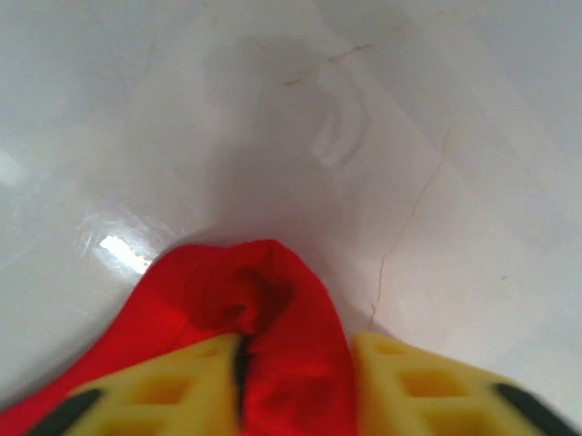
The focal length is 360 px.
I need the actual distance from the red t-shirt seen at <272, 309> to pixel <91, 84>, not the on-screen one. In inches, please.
Estimated: 2.9 in.
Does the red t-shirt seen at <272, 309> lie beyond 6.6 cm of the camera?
yes
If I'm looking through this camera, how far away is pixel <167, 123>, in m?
0.095 m.
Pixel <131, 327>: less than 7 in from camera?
yes
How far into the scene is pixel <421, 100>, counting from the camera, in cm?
Looks like 9.8 cm.
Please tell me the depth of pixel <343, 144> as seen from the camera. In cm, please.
It's 10.1 cm away.
